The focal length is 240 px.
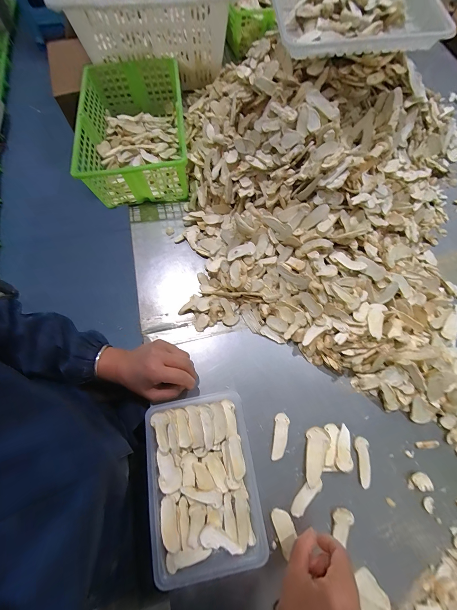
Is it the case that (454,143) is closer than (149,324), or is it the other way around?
(149,324)

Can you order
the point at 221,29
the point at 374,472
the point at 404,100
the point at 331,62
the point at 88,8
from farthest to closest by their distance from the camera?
the point at 221,29 → the point at 88,8 → the point at 404,100 → the point at 331,62 → the point at 374,472

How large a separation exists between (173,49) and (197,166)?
36.4cm

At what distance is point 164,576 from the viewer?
297 mm

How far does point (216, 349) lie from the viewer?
427 mm

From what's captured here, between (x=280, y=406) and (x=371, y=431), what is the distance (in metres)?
0.150

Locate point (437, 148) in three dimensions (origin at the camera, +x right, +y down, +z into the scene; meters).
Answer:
(0.534, -0.400, 0.608)

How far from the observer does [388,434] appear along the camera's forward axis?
385 millimetres

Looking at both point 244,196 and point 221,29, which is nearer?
point 244,196

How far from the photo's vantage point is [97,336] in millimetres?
399

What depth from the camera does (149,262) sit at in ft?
1.593

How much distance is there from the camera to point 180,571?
0.303m

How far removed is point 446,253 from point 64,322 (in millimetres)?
767

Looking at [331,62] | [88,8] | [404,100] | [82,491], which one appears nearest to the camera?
[82,491]

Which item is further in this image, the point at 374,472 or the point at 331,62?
the point at 331,62

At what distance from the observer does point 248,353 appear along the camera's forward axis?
0.427 meters

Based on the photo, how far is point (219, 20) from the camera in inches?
22.99

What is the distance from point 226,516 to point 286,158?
574mm

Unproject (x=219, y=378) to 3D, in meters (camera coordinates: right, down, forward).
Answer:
(-0.015, 0.127, 0.410)

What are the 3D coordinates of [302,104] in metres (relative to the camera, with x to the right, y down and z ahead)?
(0.126, -0.338, 0.403)

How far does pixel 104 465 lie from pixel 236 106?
0.617 metres

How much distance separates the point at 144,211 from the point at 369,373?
21.79 inches

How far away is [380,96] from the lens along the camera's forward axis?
47.1 cm
